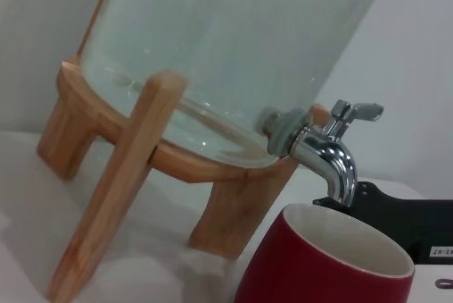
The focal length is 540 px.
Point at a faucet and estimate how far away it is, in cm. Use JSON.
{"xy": [324, 151], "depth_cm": 29.3}
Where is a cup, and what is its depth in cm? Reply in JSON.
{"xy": [310, 293], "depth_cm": 26.5}
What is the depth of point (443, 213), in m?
0.331
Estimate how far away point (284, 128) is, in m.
0.305
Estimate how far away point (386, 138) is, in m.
0.750
